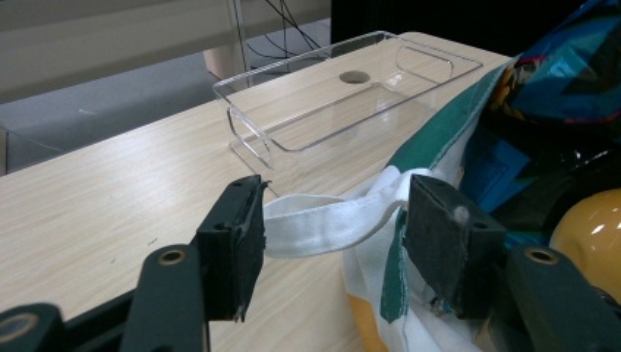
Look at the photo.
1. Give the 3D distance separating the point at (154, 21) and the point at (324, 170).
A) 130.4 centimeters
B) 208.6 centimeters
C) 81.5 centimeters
A) 130.4 centimeters
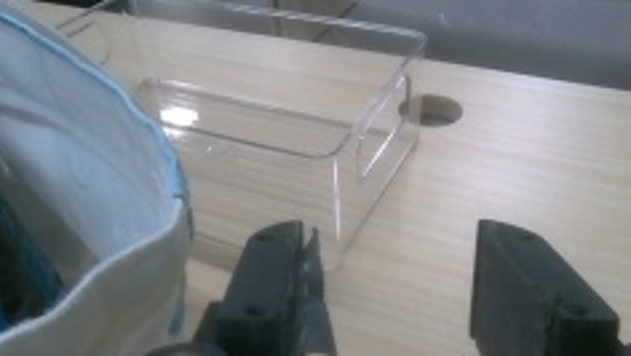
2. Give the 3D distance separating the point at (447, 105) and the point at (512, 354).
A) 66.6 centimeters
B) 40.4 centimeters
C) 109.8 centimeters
B) 40.4 centimeters
